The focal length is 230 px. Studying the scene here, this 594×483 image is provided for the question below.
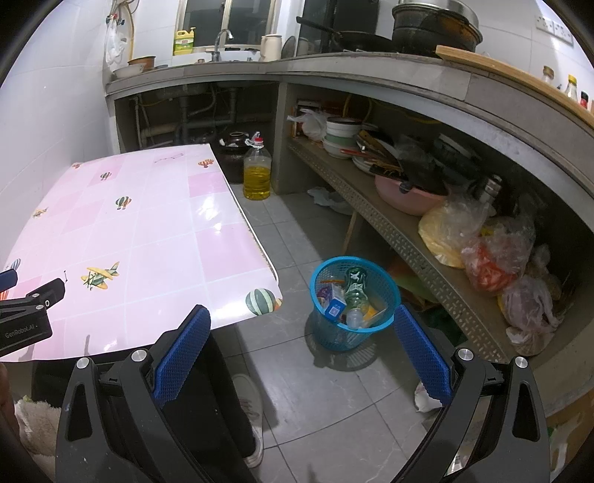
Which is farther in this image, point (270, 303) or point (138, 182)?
point (138, 182)

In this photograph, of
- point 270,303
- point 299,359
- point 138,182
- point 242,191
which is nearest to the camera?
point 270,303

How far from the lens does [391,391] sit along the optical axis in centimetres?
56.2

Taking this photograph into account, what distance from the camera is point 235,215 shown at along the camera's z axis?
1.085ft

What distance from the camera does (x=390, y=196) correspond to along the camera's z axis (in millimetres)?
643

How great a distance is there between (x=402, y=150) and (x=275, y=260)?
0.68 metres

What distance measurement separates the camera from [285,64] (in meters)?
0.78

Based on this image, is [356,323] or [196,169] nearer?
[196,169]

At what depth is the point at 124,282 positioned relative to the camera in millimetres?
207

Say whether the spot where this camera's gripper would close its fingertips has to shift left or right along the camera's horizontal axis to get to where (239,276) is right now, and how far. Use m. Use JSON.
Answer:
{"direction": "left", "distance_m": 0.071}

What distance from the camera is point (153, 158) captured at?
19.51 inches

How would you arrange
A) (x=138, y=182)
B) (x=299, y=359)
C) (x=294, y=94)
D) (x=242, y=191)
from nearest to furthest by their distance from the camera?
(x=138, y=182) < (x=299, y=359) < (x=294, y=94) < (x=242, y=191)

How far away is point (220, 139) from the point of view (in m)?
1.27

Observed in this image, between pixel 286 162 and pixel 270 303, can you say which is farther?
pixel 286 162

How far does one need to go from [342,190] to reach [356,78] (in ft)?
1.32

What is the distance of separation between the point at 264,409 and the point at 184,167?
0.65 m

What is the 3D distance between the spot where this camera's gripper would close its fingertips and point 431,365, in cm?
7.9

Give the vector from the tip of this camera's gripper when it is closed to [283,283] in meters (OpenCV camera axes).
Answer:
(-0.076, 0.117, 0.731)

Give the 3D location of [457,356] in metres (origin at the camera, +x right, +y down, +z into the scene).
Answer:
(0.056, 0.041, 0.061)

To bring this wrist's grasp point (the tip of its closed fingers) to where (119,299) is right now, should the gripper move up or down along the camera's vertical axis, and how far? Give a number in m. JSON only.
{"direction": "down", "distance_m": 0.026}

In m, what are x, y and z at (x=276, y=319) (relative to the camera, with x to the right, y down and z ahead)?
(-0.088, 0.256, 0.736)

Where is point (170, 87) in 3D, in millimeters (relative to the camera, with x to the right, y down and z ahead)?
(-753, -882, 904)

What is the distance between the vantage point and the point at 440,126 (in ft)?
2.42

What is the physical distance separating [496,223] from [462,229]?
0.306ft

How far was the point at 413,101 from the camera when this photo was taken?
0.38 m

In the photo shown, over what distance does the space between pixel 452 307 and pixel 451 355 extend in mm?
485

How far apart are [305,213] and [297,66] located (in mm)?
761
